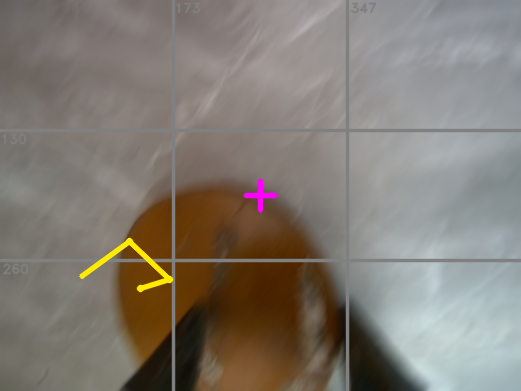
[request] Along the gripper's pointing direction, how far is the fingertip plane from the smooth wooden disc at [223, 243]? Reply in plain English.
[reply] Approx. 12 millimeters.
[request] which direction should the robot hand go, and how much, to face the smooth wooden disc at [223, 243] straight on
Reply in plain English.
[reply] Adjust 19 millimeters left and 28 millimeters up.
